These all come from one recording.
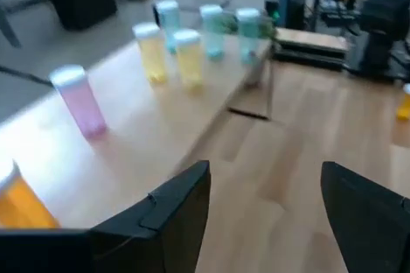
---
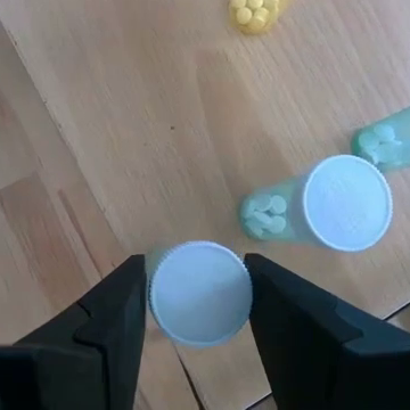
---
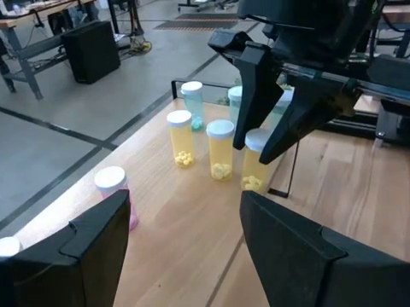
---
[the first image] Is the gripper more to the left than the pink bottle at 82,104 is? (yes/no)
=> No.
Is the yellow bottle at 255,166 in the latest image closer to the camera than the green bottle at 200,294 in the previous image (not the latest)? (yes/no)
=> No.
